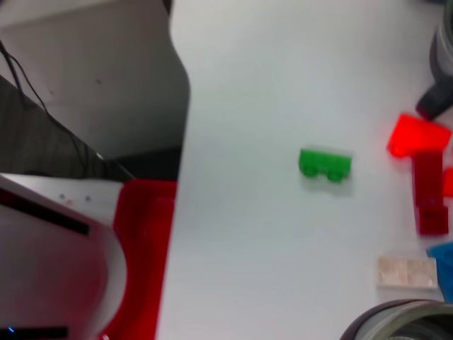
In a mirrored copy of this image, which would be further right, the red block at [414, 134] or the green block at [334, 166]? the green block
If I add a logo on one half, which half makes it overlap the red block at [414, 134], left or right? right
Tapping the green block at [334, 166] on its right edge sends it which way, away from the centre or toward the centre of the image? toward the centre
